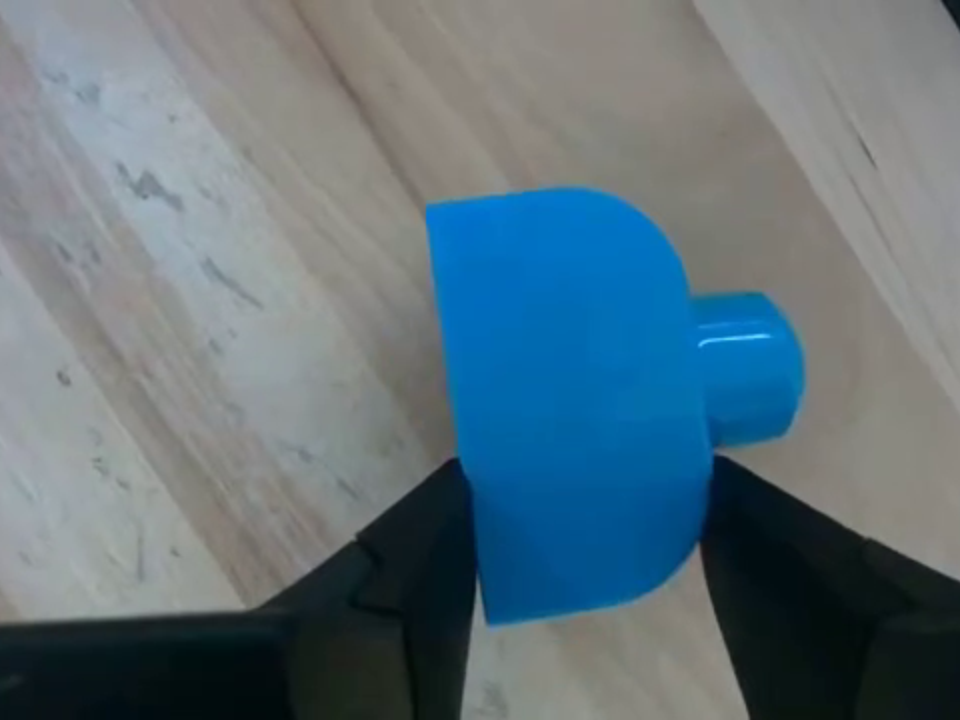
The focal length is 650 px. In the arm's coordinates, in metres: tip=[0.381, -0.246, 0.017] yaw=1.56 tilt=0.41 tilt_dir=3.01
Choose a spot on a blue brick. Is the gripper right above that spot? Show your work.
Blue brick: at (573, 391)
Where the gripper would land: (587, 479)
Error right in the picture ≈ -0.004 m
Error up in the picture ≈ 0.014 m
Picture right, in the arm's axes = (cos(yaw), sin(yaw)) = (cos(1.56), sin(1.56)) = (0.011, 1.000)
Picture up, in the arm's axes = (-sin(yaw), cos(yaw)) = (-1.000, 0.011)
Move = error right · picture right + error up · picture up = -0.004 · (0.011, 1.000) + 0.014 · (-1.000, 0.011) = (-0.014, -0.004) m
Goal = tip + move = (0.381, -0.246) + (-0.014, -0.004) = (0.367, -0.250) m
Distance to move = √((-0.014)² + (-0.004)²) = 0.015 m
Lined up (within 0.02 m)? 0.015 < 0.02, so yes
